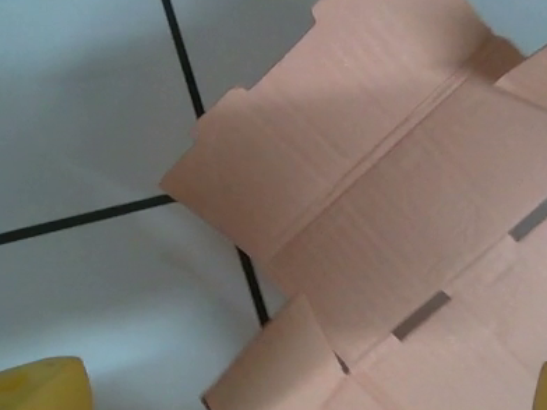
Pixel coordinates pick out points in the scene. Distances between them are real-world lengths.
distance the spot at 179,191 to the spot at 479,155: 8.4 cm.
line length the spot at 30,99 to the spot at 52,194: 3.8 cm.
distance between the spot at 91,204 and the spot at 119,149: 2.3 cm.
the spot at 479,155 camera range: 15.2 cm.
